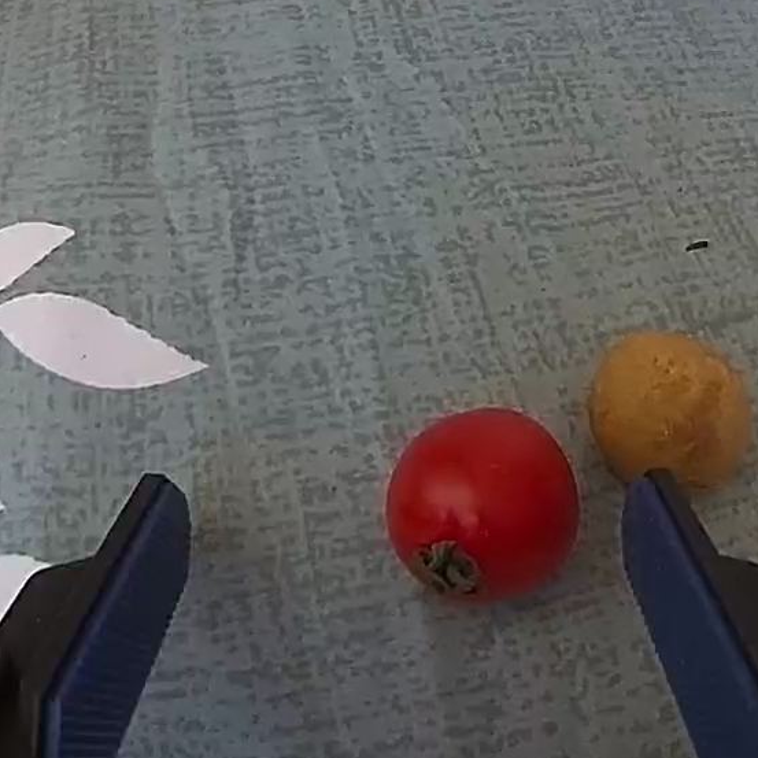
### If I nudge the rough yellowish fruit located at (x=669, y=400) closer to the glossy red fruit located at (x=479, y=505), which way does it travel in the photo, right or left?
left

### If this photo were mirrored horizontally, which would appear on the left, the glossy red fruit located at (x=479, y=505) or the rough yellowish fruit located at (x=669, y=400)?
the rough yellowish fruit

